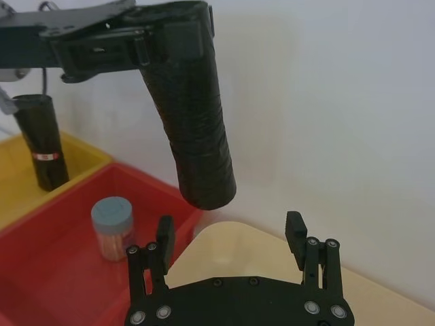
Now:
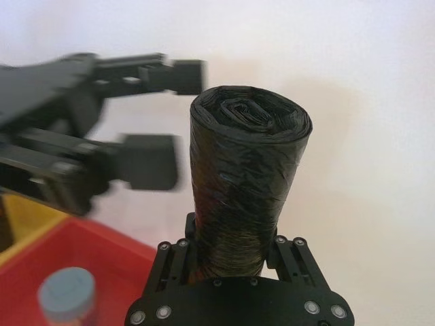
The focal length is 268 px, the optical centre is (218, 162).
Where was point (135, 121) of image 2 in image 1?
hidden
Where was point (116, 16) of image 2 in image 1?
out of view
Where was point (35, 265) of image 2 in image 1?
[86, 198]
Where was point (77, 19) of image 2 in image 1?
out of view
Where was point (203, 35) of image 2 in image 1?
out of view
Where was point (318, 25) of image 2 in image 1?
out of view
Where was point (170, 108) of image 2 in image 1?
hidden
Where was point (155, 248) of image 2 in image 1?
hidden
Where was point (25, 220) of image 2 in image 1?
[76, 167]
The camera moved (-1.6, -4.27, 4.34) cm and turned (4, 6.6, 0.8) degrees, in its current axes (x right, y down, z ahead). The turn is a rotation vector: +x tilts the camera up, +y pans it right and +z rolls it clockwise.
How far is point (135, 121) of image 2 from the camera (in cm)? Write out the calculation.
Same point in image 1: hidden, so can't triangulate
Estimated depth ≈ 28.3 cm
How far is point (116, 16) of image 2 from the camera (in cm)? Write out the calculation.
Same point in image 1: out of view, so can't triangulate
Estimated depth ≈ 23.8 cm
